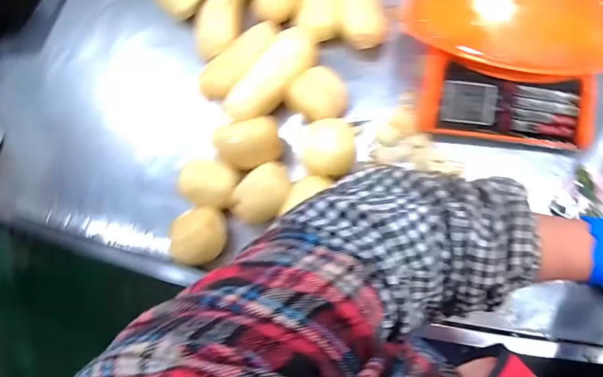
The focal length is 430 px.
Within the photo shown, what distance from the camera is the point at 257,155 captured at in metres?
0.590

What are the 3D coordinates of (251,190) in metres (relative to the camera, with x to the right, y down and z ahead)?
(-0.068, 0.001, 0.585)

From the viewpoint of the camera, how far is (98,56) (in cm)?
80.3

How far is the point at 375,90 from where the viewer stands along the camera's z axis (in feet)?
2.079

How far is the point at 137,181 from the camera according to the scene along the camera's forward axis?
0.713 m

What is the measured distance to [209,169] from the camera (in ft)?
2.000

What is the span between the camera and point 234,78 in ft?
2.061

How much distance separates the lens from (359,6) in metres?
0.620

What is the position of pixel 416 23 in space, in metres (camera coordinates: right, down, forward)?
(0.135, -0.216, 0.513)

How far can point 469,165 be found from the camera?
0.550 meters

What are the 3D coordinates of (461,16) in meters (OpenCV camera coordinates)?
(0.192, -0.229, 0.502)

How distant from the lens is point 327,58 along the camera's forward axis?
2.198 feet
